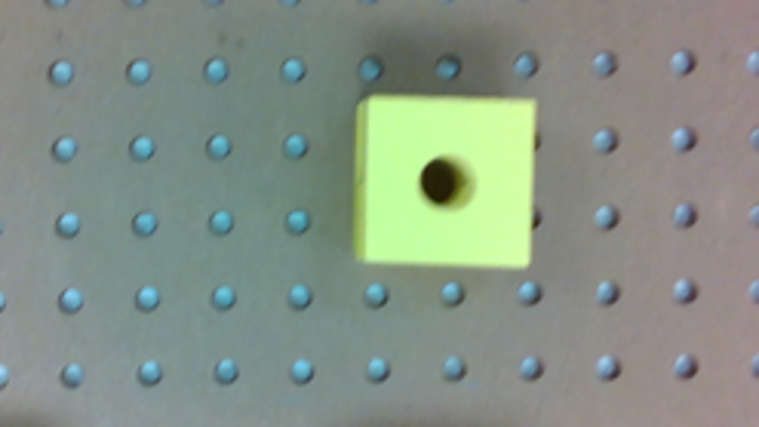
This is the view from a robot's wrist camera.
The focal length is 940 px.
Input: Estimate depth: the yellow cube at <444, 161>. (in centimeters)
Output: It's roughly 29.5 centimeters from the lens.
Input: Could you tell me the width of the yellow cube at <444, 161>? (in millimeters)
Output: Something like 51 millimeters.
